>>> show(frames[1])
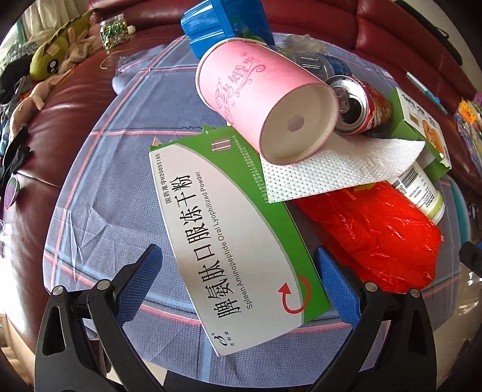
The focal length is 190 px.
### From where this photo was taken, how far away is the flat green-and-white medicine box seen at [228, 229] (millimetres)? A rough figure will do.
102

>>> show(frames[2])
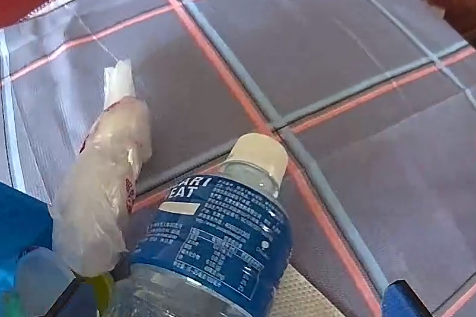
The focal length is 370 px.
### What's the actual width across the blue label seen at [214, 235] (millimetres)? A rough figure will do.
57

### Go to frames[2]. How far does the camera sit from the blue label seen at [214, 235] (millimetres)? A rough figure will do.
135

